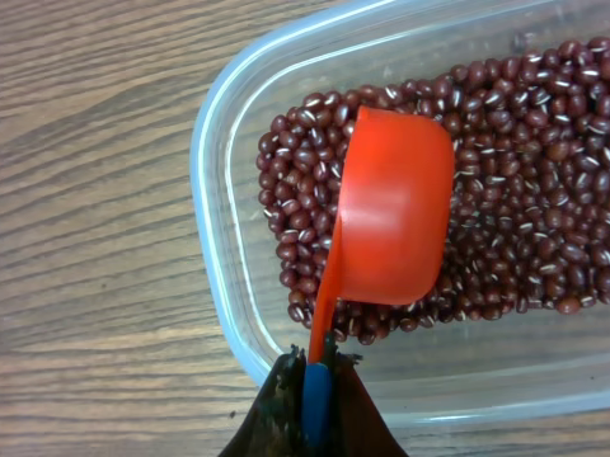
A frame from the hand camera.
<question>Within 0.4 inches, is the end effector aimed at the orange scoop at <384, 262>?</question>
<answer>No.</answer>
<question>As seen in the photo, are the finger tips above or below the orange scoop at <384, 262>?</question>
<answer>Below.</answer>
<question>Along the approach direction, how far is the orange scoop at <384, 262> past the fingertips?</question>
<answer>2.4 centimeters.</answer>
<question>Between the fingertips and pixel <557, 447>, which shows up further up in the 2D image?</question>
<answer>The fingertips.</answer>
